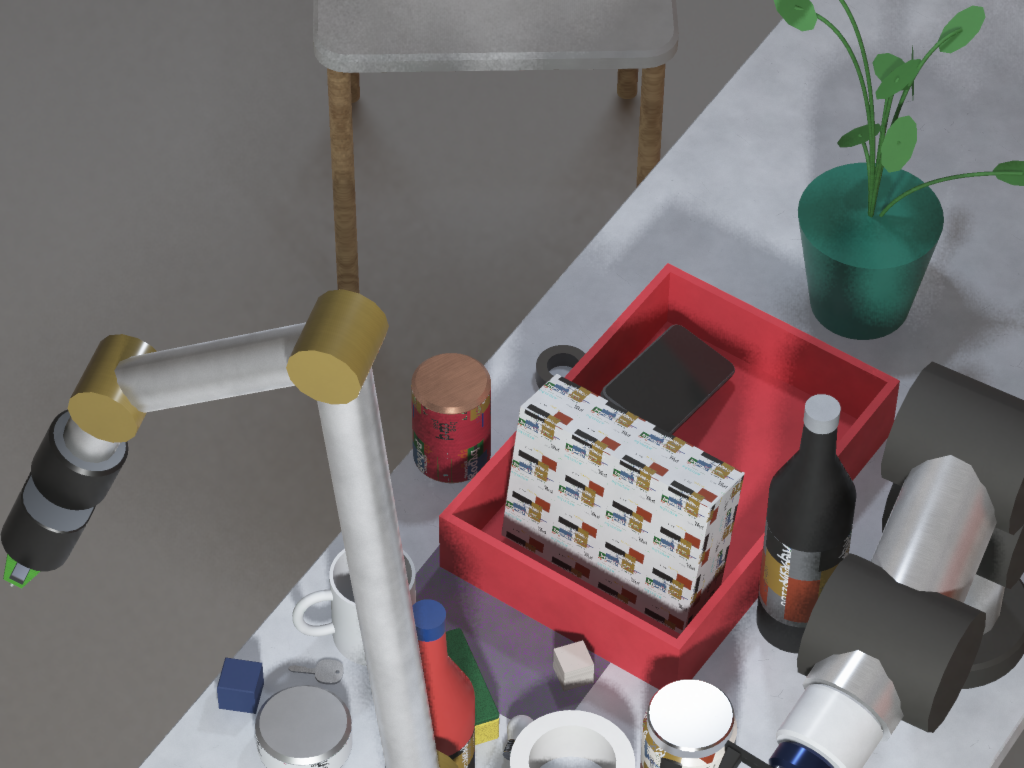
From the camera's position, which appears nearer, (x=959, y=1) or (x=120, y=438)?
(x=120, y=438)

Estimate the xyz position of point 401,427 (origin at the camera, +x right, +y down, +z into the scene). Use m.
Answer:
(-0.139, 0.055, 4.316)

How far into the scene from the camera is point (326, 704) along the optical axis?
3.023 m

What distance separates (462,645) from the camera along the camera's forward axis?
306.3 cm

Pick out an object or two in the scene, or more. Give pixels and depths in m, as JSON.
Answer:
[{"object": "bottle", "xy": [804, 528], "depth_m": 2.967}, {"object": "phone", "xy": [670, 379], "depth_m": 3.242}]

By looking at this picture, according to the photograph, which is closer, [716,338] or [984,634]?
[984,634]

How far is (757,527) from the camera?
319.5 cm

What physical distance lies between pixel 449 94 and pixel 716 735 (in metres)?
1.920

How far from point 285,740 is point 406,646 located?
15.95 inches

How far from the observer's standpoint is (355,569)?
8.389ft

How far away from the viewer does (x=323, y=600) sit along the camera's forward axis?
3.052 meters

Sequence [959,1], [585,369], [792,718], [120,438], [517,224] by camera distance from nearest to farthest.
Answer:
[120,438]
[792,718]
[585,369]
[959,1]
[517,224]

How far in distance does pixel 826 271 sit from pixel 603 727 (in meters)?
0.542

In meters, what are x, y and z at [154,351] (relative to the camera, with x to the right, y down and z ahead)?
(-0.265, -0.024, 2.542)

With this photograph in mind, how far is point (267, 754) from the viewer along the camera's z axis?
117.99 inches

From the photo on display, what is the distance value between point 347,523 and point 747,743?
65.7 centimetres

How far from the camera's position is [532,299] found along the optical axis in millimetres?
4458

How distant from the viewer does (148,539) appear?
4198mm
